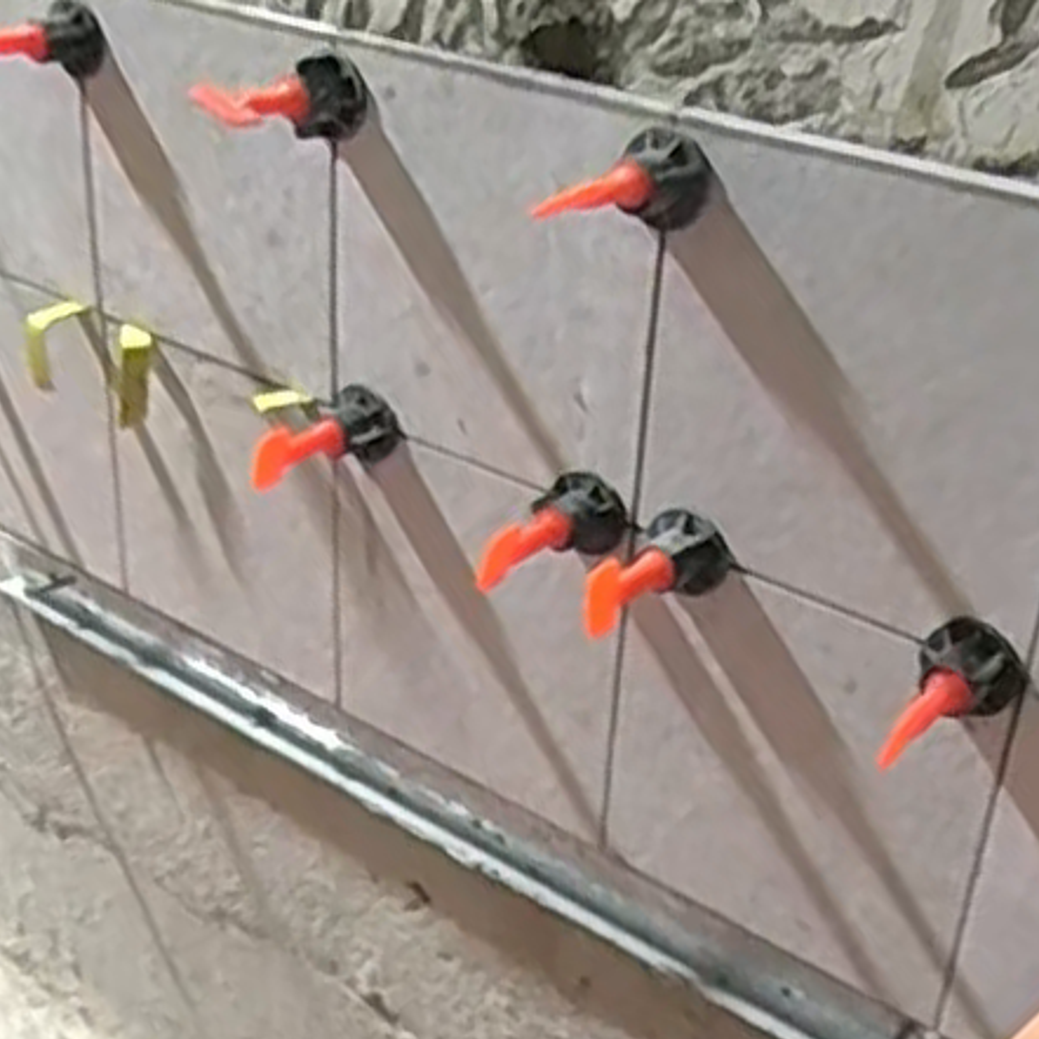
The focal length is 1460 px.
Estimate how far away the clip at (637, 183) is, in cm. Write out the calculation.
Endpoints: (540, 202), (697, 217)
Physical size ~ 4.8 cm
Apparent size = sqrt((697 - 540)**2 + (217 - 202)**2) = 158 px
Depth = focal length * physical size / apparent size = 1460 * 4.8 / 158 = 44.4 cm
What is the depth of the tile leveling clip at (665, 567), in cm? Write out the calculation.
Endpoints: (583, 614), (732, 554)
Physical size ~ 5.5 cm
Apparent size = sqrt((732 - 583)**2 + (614 - 554)**2) = 161 px
Depth = focal length * physical size / apparent size = 1460 * 5.5 / 161 = 49.9 cm
